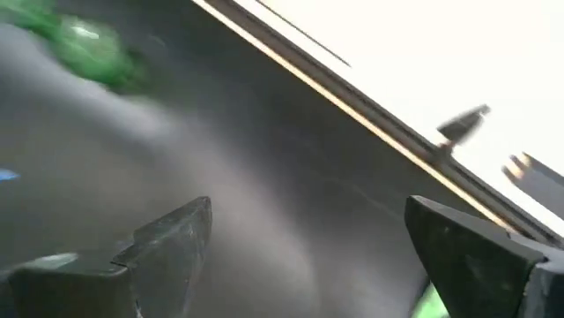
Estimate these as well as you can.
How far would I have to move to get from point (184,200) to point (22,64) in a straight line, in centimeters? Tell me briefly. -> Around 33.3 centimetres, point to point.
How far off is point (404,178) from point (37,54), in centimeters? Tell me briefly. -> 56.7 centimetres or so.
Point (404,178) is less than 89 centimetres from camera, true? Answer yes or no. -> Yes.
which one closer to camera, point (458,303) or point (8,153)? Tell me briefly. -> point (458,303)
